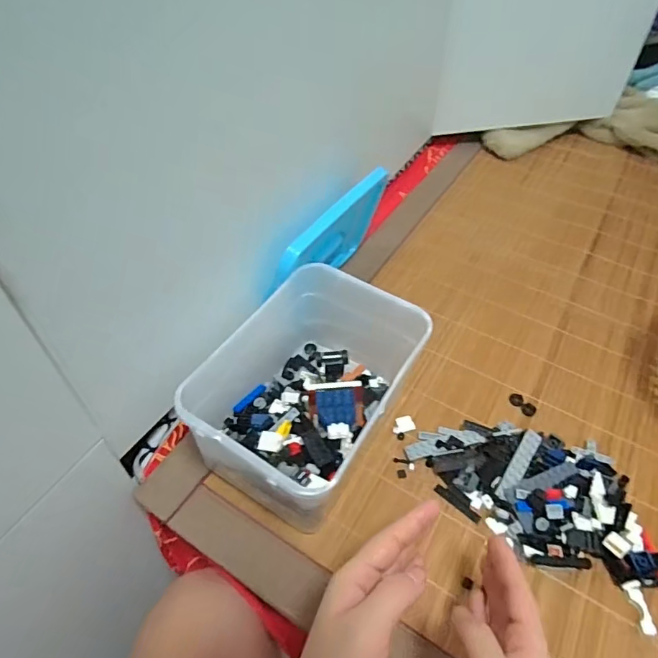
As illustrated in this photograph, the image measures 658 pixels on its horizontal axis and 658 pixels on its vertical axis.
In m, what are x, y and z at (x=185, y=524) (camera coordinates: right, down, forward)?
(-0.134, 0.182, 0.460)

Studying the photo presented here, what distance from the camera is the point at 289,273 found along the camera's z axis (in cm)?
49.0

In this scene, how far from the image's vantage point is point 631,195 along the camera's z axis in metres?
0.815

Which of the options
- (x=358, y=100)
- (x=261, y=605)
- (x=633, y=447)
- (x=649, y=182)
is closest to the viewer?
(x=261, y=605)

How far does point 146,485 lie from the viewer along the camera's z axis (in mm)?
467

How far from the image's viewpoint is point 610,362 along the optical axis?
22.97 inches

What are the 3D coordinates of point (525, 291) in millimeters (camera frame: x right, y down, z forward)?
(268, -52, 663)

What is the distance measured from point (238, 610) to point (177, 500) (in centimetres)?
10.9

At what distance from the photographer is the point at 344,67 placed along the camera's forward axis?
0.629 meters

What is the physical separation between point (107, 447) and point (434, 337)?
0.377 m

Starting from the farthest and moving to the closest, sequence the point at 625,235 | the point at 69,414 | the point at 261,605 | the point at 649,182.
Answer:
the point at 649,182 → the point at 625,235 → the point at 261,605 → the point at 69,414

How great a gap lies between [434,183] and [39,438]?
0.696m

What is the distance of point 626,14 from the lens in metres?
0.986

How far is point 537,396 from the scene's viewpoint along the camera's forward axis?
0.545 meters

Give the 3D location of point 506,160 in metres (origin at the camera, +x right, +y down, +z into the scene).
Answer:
(0.330, -0.314, 0.893)

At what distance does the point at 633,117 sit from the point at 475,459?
0.789 meters

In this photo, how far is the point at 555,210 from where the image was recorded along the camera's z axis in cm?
78.9

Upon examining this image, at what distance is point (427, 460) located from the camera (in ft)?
1.614

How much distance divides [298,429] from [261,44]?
0.405 metres

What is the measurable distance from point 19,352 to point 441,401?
0.403 meters

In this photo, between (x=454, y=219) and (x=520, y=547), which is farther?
(x=454, y=219)

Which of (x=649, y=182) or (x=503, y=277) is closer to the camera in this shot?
(x=503, y=277)

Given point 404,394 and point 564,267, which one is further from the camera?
point 564,267
